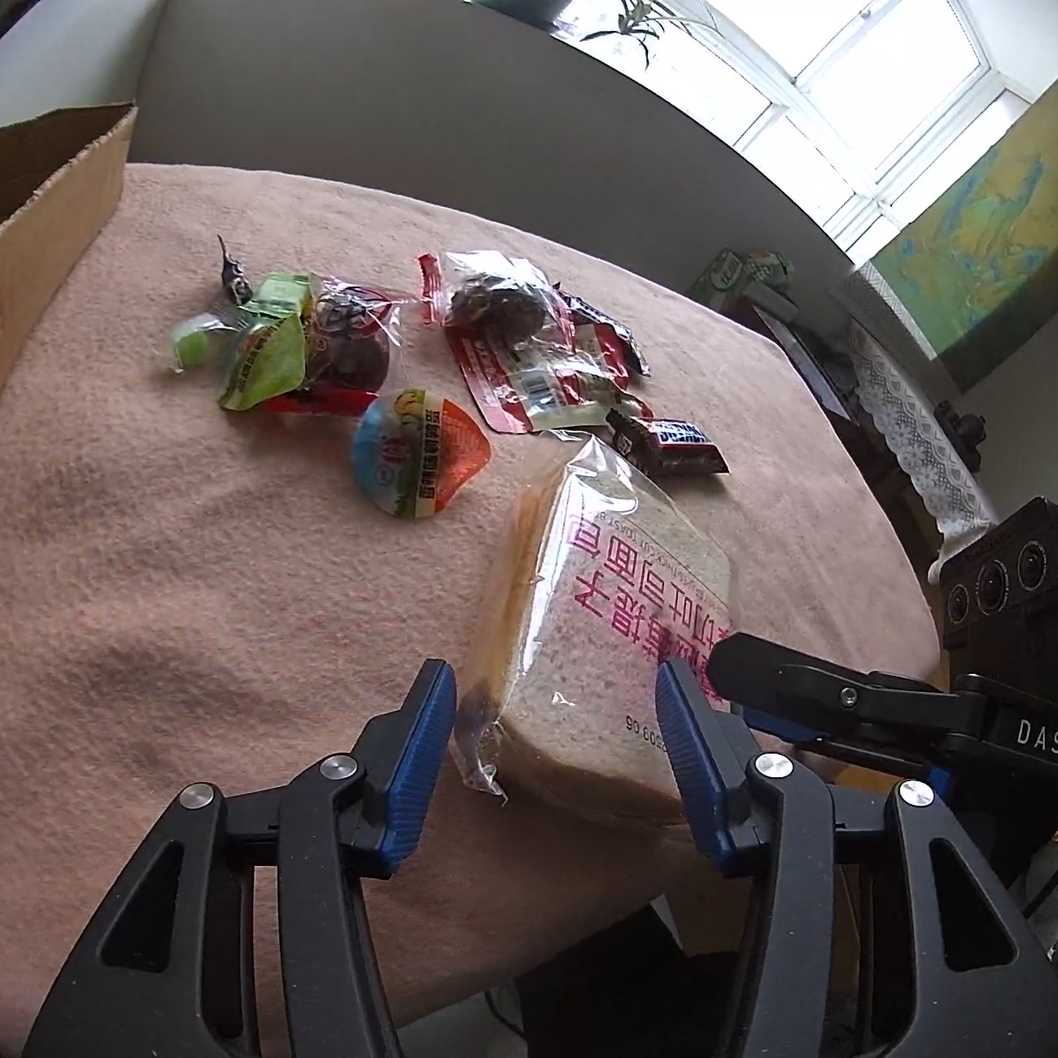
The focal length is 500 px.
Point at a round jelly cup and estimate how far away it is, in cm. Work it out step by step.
Pixel: (416, 452)
Edges: (366, 497), (457, 405)
Apparent span = √((457 - 366)² + (497 - 405)²) = 129 px
Real span ≈ 4.2 cm
Depth = focal length × real span / apparent span = 500 × 4.2 / 129 = 16.3 cm
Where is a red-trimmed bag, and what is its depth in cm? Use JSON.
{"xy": [501, 326], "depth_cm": 23.0}
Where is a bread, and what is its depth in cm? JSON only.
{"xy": [607, 636], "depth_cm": 12.6}
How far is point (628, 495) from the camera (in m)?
0.160
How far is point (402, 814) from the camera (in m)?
0.071
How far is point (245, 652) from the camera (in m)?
0.108
